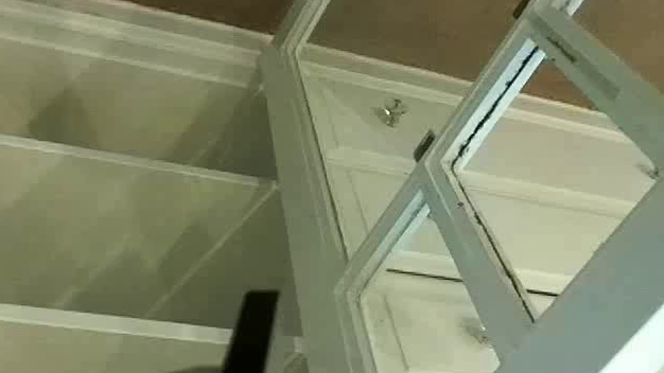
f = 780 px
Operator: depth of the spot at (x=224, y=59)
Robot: Roughly 1059 mm.
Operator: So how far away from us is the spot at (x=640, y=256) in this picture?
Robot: Roughly 300 mm.
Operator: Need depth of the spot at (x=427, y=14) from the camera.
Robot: Roughly 1035 mm.
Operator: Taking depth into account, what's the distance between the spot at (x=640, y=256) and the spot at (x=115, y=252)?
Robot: Roughly 663 mm.
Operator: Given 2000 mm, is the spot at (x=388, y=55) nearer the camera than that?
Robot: Yes.
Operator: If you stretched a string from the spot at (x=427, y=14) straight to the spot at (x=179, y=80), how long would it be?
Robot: Roughly 342 mm.
